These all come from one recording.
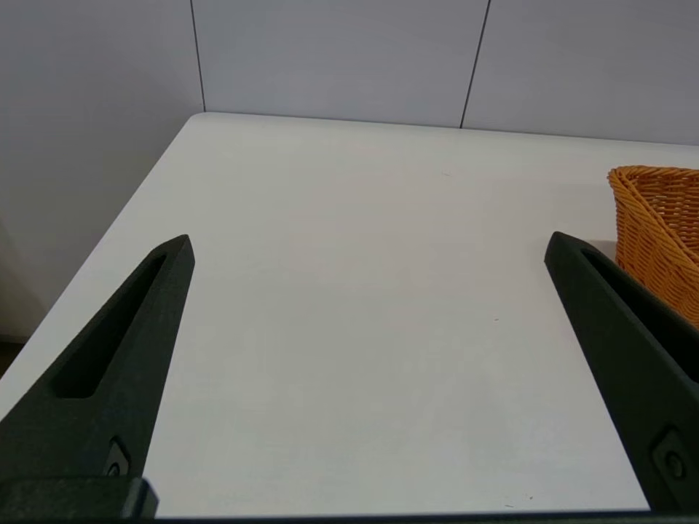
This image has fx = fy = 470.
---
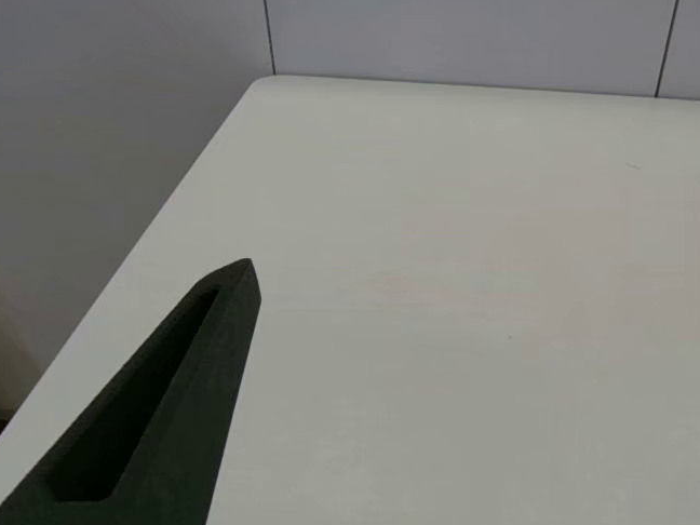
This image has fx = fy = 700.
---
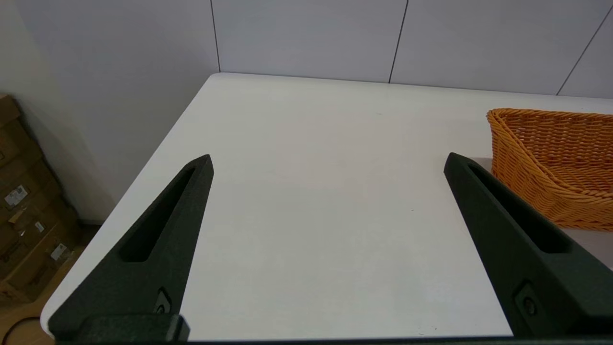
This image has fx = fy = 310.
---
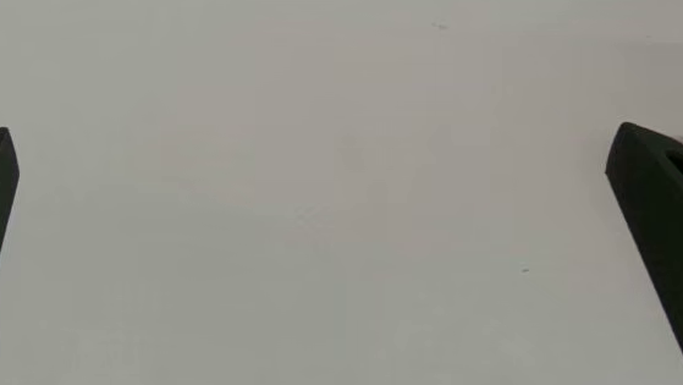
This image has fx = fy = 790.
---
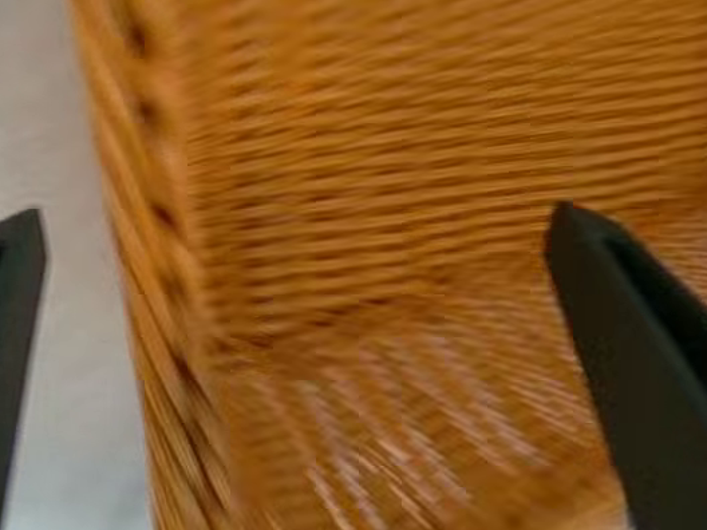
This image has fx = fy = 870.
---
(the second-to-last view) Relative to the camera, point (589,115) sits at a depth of 21.6 inches.
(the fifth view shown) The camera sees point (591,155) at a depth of 12.7 inches.
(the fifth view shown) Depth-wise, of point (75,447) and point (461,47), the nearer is point (75,447).
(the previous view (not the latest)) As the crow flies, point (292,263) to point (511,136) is 7.4 inches.
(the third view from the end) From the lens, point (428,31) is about 24.9 inches away.
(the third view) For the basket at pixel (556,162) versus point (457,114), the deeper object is point (457,114).
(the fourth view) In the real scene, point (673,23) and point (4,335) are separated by 22.4 inches, point to point.
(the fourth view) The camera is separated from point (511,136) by 20.2 inches.
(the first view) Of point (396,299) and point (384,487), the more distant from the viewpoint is point (396,299).
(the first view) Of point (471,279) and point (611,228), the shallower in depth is point (471,279).
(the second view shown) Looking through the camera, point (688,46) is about 25.1 inches away.
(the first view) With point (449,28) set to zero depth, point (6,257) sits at 8.8 inches.
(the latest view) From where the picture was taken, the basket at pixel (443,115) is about 10.9 inches away.
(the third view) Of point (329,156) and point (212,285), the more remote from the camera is point (329,156).
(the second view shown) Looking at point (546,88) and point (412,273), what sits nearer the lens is point (412,273).
